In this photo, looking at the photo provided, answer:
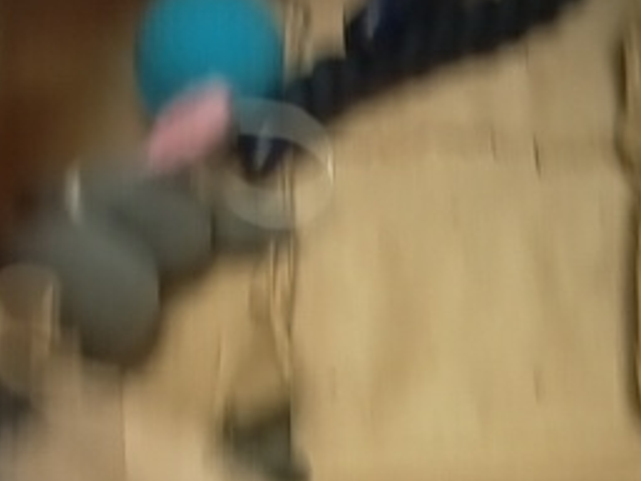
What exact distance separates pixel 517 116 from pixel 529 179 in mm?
20

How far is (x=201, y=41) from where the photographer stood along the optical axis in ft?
0.72

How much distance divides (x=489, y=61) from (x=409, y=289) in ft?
0.24

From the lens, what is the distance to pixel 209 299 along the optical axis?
0.24 metres

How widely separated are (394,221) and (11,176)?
115 mm

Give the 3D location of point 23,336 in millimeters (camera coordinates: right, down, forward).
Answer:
(-45, 14, 123)

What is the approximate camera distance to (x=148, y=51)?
22.4 centimetres

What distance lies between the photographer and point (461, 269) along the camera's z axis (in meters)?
0.25

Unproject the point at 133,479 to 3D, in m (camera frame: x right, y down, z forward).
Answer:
(-0.027, 0.034, 0.116)

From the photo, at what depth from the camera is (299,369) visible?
23.9 cm

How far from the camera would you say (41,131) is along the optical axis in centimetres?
25.2

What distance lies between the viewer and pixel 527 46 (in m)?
0.26

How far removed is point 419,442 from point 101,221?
0.11 meters

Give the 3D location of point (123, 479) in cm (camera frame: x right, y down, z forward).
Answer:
(-2.9, 3.5, 11.8)

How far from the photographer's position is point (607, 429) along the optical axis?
23.6 centimetres

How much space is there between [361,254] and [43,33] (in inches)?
4.61

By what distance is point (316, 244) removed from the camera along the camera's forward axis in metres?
0.25
